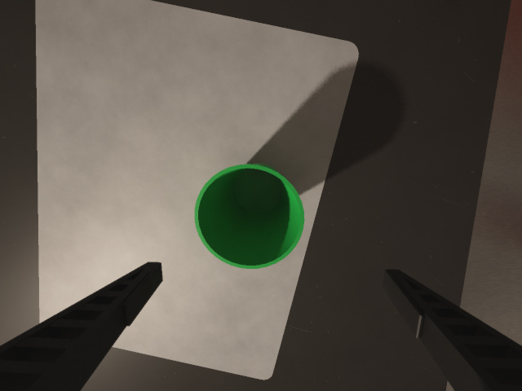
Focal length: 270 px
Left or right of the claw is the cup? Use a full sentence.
With the gripper as reference, the cup sits to the left.

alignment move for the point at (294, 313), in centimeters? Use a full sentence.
To aim the arm at the point at (294, 313), jog it 3.0 centimetres right and 17.0 centimetres down.

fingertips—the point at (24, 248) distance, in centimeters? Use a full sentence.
Measured from the fingertips, the point at (24, 248) is 38.6 centimetres away.

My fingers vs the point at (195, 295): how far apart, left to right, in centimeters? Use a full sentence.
The lateral move that lines the hand up with the point at (195, 295) is 9.8 centimetres left.

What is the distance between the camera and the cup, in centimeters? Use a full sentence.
As far as I can tell, the cup is 29.8 centimetres from the camera.

